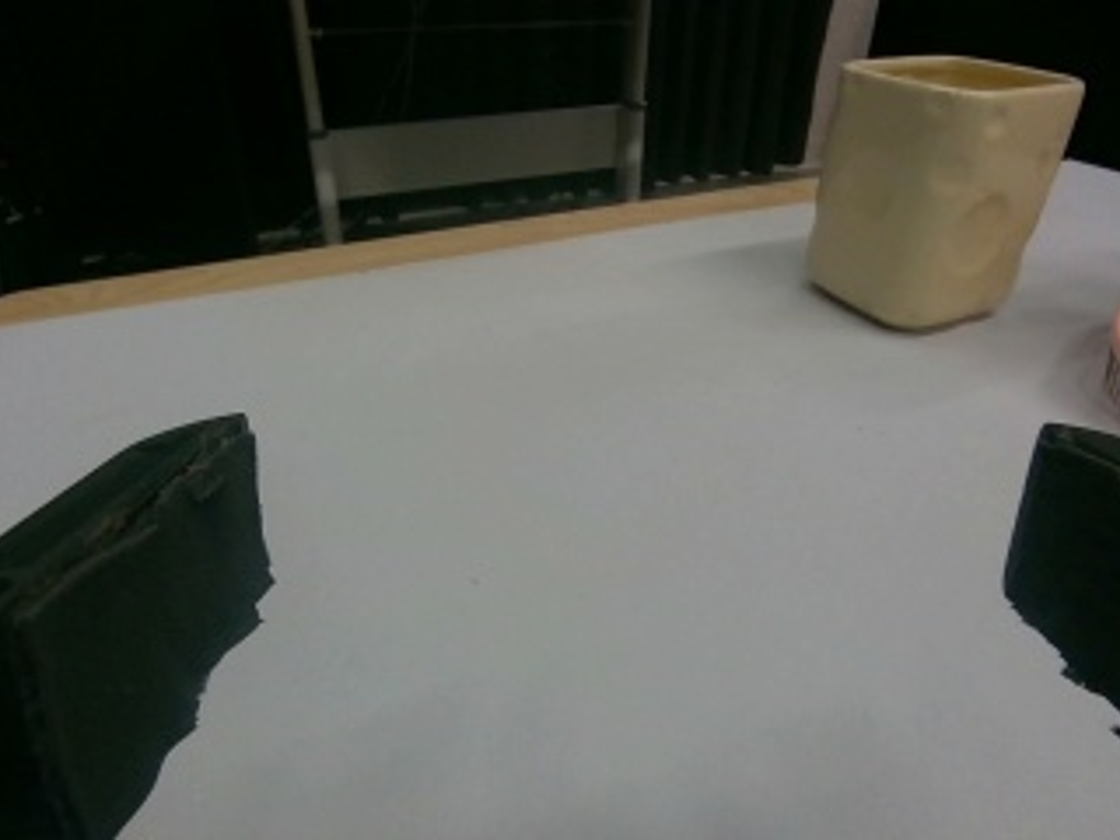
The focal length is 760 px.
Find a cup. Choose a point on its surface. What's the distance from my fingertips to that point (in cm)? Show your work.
Where the fingertips would meet: at (628, 471), depth ~ 11.4 cm
Cup: at (953, 124), depth ~ 31.0 cm
Ahead = object depth - fingertip depth = 31.0 - 11.4 = 19.6 cm
Right of the fingertips ~ 15.1 cm
Down from the fingertips ~ -13.0 cm
Straight-line distance = sqrt(ahead**2 + right**2 + down**2) = sqrt(19.6**2 + 15.1**2 + (-13.0)**2) = 27.9 cm
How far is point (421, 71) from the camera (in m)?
1.77
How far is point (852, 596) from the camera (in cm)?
22.6
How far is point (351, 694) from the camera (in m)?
0.20
